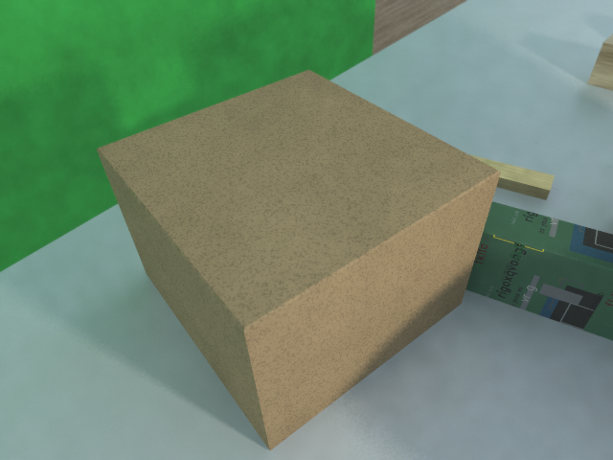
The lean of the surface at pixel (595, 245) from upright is 90 degrees.
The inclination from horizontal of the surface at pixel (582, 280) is 90 degrees.
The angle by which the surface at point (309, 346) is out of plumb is 0 degrees.
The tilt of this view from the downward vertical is 47 degrees.
